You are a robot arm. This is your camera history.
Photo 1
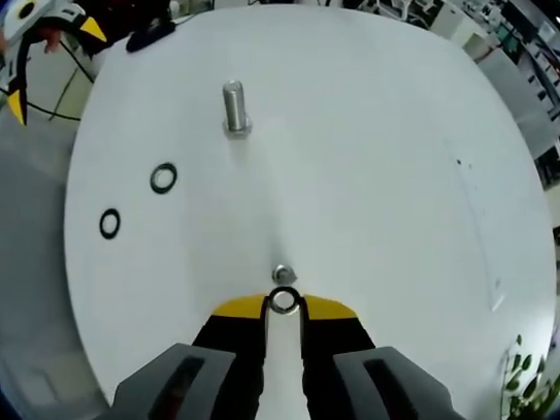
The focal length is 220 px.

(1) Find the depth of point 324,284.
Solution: Point 324,284 sits about 0.197 meters away.
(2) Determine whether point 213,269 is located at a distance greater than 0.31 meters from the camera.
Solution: no
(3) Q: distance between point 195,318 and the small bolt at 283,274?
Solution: Close to 0.094 meters.
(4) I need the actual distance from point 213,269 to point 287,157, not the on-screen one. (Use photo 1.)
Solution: Estimated: 0.136 meters.
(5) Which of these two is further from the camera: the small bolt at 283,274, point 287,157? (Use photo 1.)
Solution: point 287,157
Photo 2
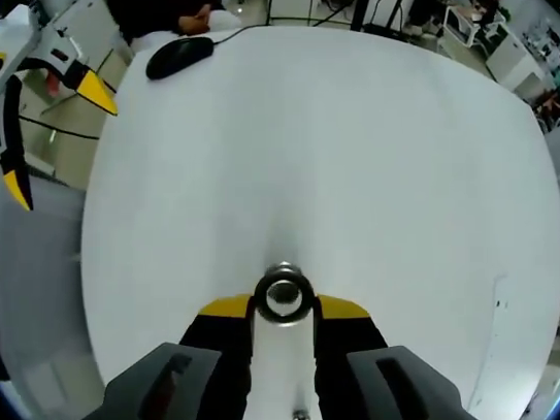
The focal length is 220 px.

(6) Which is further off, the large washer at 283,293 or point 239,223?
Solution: Point 239,223 sits farther back.
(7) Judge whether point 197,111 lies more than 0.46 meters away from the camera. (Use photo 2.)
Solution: no
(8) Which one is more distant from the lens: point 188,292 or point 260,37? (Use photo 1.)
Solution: Looks like point 260,37.
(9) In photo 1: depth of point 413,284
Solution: Close to 0.203 meters.
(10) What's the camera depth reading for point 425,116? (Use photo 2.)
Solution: About 0.238 meters from the camera.
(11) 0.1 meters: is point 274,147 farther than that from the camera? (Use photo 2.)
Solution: yes
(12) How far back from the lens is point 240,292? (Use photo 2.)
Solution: About 0.190 meters from the camera.
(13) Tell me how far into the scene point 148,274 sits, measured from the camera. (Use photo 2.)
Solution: Depth: 0.190 meters.
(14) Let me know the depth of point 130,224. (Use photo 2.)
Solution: The depth is 0.201 meters.
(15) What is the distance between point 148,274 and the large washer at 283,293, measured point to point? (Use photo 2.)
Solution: approx 0.151 meters
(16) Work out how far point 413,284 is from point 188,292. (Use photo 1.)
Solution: Looks like 0.237 meters.
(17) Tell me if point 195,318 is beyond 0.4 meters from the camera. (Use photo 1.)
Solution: no
